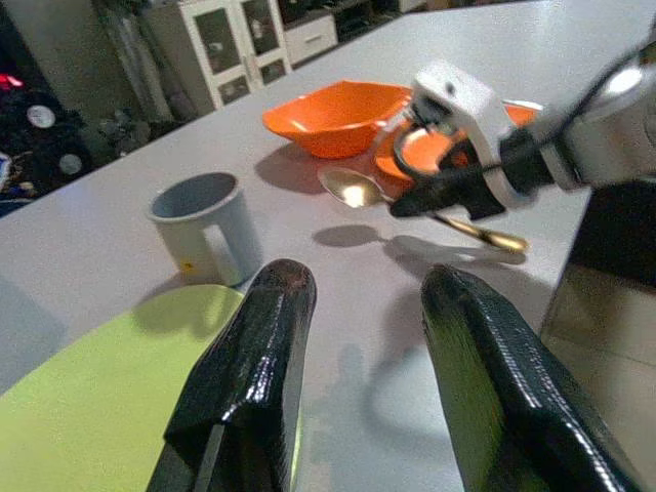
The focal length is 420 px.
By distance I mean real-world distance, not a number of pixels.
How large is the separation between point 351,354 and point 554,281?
0.153 m

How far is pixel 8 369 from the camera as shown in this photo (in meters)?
0.330

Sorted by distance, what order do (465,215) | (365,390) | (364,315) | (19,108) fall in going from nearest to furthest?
(365,390) → (364,315) → (465,215) → (19,108)

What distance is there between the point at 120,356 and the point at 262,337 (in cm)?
29.6

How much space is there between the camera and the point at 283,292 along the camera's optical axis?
0.079 m

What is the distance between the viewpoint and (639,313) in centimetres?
102.4

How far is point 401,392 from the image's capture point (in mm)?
248

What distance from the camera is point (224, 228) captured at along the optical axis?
0.330 m

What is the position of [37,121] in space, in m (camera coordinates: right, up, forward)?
(-0.635, 0.263, 0.887)

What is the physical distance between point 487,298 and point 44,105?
1099 mm

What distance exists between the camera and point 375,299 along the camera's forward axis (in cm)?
31.5

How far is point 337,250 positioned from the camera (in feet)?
1.230

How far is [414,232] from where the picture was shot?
37.6 cm

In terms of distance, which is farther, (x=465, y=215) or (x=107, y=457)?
(x=465, y=215)

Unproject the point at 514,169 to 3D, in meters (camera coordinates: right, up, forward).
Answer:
(0.114, 0.047, 0.264)

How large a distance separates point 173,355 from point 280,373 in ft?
0.893

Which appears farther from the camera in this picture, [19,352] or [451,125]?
[19,352]

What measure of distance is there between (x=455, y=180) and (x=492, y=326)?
0.755 feet

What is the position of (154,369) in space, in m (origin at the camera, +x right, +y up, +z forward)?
(-0.128, -0.090, 0.297)

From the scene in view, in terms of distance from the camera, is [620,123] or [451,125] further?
[451,125]

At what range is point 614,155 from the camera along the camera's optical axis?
0.226 m

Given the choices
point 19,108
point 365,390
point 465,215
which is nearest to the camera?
point 365,390

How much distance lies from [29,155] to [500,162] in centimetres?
99.2
